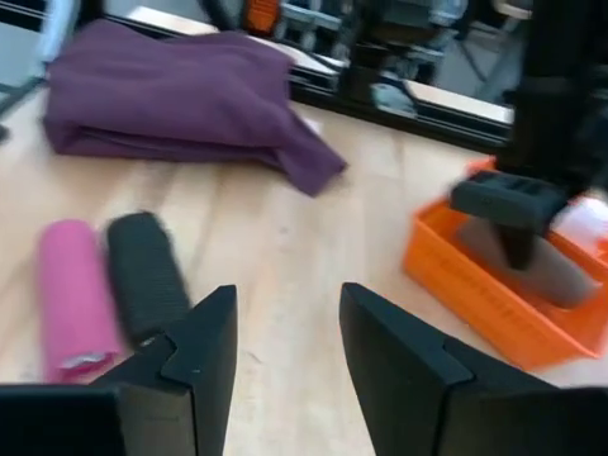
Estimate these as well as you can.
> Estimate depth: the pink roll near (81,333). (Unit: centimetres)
22.7 cm.
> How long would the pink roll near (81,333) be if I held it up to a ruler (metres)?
0.102 m.
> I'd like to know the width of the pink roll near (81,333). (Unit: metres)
0.041 m.
